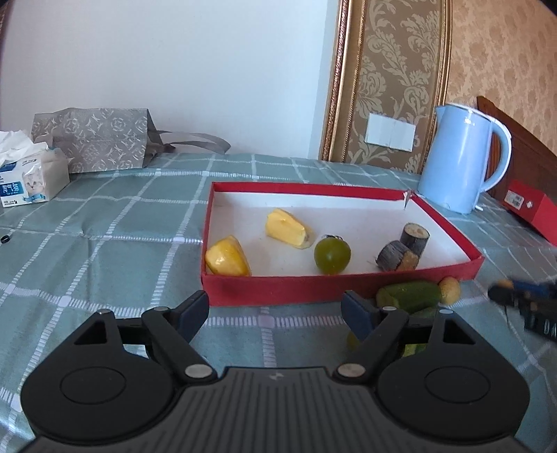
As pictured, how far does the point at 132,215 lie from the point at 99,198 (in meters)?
0.095

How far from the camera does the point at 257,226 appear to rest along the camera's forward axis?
1.014 feet

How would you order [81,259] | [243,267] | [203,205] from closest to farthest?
[243,267], [81,259], [203,205]

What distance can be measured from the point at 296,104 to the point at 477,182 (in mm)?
541

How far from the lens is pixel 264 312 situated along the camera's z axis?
200 mm

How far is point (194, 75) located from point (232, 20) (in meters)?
0.203

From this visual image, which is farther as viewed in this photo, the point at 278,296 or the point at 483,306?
the point at 483,306

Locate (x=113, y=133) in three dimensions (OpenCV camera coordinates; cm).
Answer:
(-31.3, -19.1, 40.6)

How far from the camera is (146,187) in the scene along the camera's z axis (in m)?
0.378

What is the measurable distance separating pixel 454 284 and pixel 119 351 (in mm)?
271

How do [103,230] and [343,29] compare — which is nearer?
[103,230]

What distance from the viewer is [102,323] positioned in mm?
77

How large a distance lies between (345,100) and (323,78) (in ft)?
0.316

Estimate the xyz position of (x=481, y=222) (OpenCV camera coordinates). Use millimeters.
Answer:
(457, -24, 444)

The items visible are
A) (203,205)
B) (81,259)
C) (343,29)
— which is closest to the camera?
(81,259)

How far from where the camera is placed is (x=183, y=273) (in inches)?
8.80

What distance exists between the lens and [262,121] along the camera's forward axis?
0.722m

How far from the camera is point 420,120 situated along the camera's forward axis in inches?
26.74

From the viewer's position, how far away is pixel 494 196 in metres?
0.731

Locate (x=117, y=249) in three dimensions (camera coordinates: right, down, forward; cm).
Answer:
(-16.7, 1.8, 23.9)

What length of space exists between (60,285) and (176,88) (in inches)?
25.82

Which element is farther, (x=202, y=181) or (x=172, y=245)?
(x=202, y=181)

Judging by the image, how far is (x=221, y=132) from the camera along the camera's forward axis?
72.2 cm
